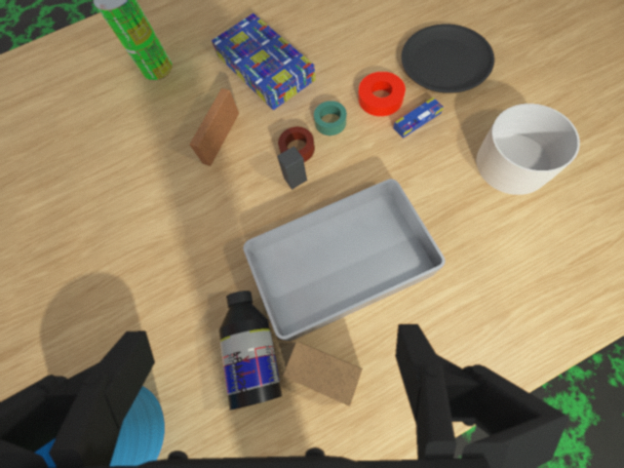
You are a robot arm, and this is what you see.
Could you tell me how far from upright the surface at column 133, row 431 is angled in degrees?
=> About 1 degree.
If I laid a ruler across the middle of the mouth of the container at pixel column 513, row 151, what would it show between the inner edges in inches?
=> About 4 inches.
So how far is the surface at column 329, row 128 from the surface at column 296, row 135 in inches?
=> About 2 inches.
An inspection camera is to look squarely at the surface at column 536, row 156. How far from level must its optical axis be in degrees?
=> About 90 degrees.
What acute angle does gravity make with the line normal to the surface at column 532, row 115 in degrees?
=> About 89 degrees.
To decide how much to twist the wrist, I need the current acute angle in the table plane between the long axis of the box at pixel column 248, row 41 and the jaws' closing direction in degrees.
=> About 51 degrees.
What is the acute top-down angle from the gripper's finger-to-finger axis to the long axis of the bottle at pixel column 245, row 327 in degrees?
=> About 78 degrees.
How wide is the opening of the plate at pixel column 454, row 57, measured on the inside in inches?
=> About 5 inches.
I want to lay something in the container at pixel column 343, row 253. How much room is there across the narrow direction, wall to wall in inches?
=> About 5 inches.
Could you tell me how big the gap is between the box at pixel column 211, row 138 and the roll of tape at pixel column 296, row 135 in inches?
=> About 3 inches.
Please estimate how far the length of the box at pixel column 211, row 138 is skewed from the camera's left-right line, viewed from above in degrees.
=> About 69 degrees.
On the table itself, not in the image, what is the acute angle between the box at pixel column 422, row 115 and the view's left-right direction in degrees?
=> About 34 degrees.
